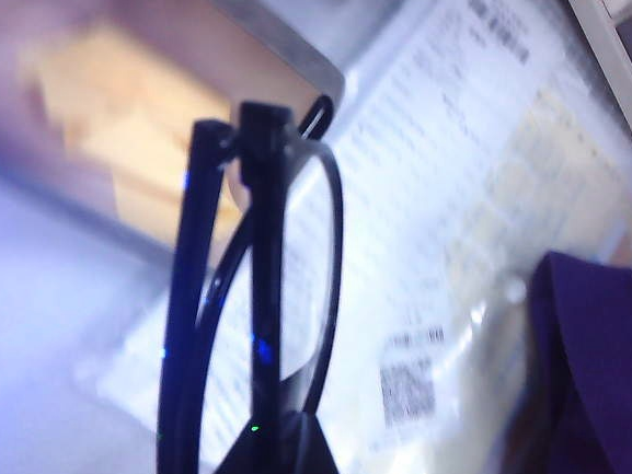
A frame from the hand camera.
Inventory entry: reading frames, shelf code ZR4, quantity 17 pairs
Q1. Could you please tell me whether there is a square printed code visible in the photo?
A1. Yes, a square printed code is visible on the white packaging.

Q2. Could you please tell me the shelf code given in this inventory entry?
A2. Shelf code ZR4

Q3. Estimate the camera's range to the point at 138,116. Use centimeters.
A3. 22.3 cm

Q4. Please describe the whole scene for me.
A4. A pair of dark-framed glasses is in the foreground, seen with its arms folded. Behind it is a whitish plastic package with printed text and a square code, on a pale surface. A blurry box-like object with a tan inside is at the upper left, and something dark purple is at the right edge.

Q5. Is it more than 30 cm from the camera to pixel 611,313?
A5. no

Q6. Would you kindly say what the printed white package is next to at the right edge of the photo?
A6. A dark purple item

